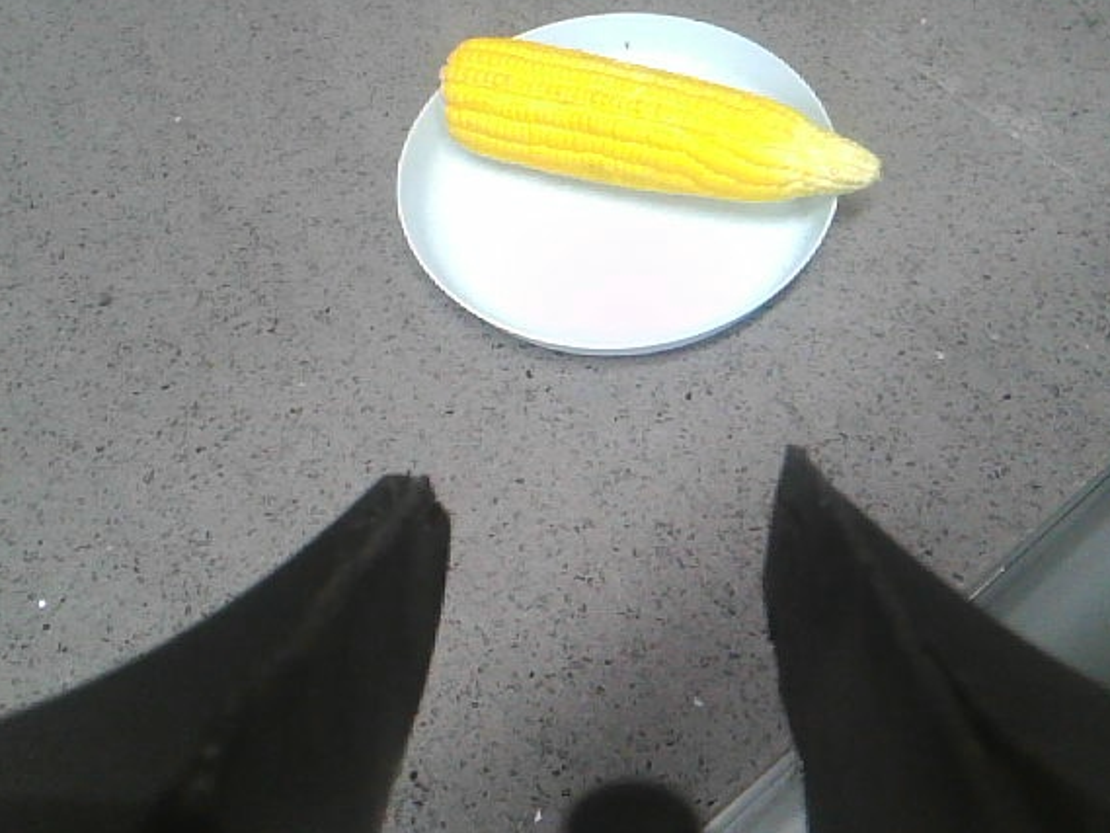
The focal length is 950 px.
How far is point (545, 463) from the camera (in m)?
0.345
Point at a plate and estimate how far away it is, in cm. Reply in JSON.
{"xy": [576, 266], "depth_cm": 38.8}
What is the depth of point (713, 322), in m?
0.363
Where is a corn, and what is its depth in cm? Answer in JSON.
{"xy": [555, 110], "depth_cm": 38.0}
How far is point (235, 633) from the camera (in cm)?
8.0
